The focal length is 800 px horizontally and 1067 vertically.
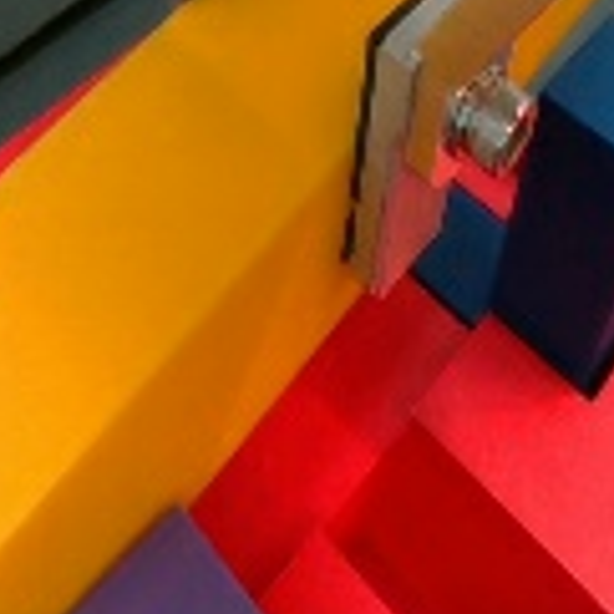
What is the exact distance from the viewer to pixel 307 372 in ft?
0.713

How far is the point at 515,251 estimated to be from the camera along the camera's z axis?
0.663 ft

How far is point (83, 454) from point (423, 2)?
0.066 m

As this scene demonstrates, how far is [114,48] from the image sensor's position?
35.1 centimetres

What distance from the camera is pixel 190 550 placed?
121 millimetres

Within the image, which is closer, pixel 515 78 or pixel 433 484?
pixel 515 78

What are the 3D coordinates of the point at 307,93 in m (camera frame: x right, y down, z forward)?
(0.000, -0.025, 0.125)

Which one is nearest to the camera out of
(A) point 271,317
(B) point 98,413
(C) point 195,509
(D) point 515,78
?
(B) point 98,413

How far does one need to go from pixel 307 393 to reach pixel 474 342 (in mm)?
45

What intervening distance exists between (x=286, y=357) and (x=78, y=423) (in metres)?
0.049

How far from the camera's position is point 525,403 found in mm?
204

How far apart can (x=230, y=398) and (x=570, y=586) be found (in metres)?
0.098

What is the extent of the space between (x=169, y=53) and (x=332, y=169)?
3.1 centimetres

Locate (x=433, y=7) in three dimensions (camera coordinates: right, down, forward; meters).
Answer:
(0.017, -0.031, 0.112)

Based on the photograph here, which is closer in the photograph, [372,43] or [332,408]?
[372,43]

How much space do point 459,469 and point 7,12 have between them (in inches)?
9.79

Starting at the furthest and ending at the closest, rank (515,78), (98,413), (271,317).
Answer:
(515,78) → (271,317) → (98,413)

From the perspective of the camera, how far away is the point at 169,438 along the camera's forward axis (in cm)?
11.6

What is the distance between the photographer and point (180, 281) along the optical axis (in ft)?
0.358

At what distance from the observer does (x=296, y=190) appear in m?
0.117

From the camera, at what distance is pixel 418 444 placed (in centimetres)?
20.3

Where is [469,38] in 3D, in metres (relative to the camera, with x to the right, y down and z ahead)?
(0.021, -0.027, 0.107)

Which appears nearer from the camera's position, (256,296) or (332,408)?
(256,296)
